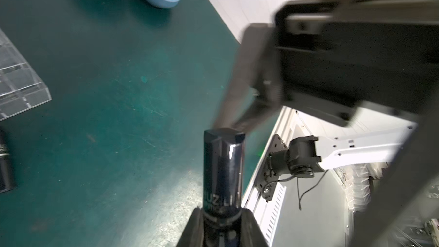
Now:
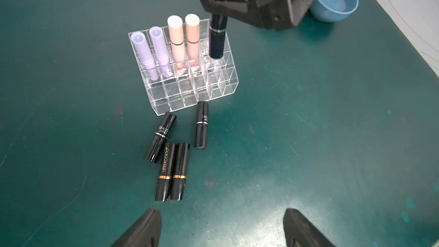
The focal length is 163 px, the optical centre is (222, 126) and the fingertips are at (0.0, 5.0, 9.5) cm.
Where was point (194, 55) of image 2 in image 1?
out of view
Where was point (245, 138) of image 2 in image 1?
[85, 150]
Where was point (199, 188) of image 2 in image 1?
[22, 240]
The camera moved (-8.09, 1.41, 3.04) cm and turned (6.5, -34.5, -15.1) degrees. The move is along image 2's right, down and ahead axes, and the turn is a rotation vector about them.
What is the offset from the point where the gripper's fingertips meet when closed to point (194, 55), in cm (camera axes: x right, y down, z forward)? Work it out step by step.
Same point in image 1: out of view, so can't triangulate
Depth by eye ≈ 22.0 cm
Right of the camera ≈ -3.8 cm
Down from the camera ≈ -9.0 cm
From the fingertips = (right, down, depth) - fingertips = (-3.8, -9.0, 22.0) - (0.0, 5.0, 9.5) = (-3.8, -14.0, 12.5) cm
Is that point where the fingertips would close? no
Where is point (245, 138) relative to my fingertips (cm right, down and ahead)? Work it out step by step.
Same point in image 1: (85, 150)
Lens distortion: small
Without the rotation = (85, 150) rotated by (-6.5, 34.5, 15.1) degrees = (202, 144)
Parallax in x = 202 - 245 = -43 px
Pixels from centre = 202 - 222 = -20 px
Depth = (focal length * move right - pixels from centre * move ahead) / parallax = (163 * (-8.09) - (-20) * 3.04) / (-43) = (-1318.67 - (-60.8)) / (-43) = -1257.87 / (-43) = 29.3 cm
Right of the camera = (x - centre x) * depth / focal length = (245 - 222) * 29.3 / 163 = 4.1 cm
Down from the camera = (y - centre y) * depth / focal length = (138 - 126) * 29.3 / 163 = 2.2 cm
From the fingertips = (right, down, depth) - fingertips = (4.1, 2.2, 29.3) - (0.0, 5.0, 9.5) = (4.1, -2.8, 19.8) cm
Is that point where the fingertips would close? no
